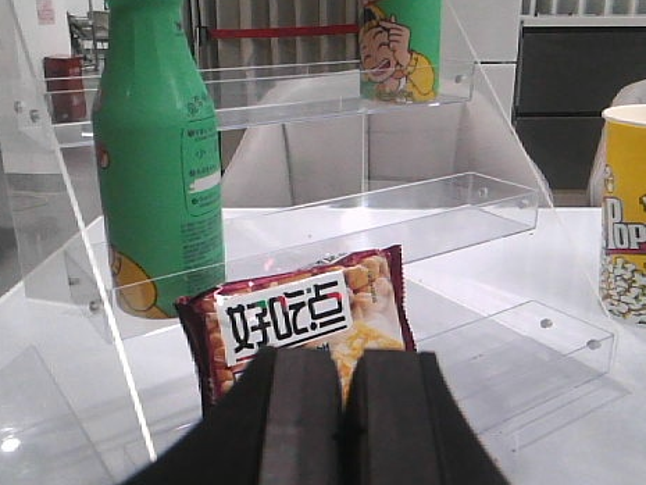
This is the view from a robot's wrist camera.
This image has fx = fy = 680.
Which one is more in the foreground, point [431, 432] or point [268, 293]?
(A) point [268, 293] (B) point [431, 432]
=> (B)
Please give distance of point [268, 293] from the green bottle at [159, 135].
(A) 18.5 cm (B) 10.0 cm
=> (B)
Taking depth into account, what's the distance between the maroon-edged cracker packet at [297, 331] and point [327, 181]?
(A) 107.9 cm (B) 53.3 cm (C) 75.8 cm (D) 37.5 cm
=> (C)
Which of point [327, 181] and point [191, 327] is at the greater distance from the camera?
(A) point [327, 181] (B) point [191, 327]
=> (A)
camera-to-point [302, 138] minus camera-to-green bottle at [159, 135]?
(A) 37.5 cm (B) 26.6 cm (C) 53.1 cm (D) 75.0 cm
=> (D)
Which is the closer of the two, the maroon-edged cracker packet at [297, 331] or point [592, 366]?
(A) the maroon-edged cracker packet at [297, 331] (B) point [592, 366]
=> (A)
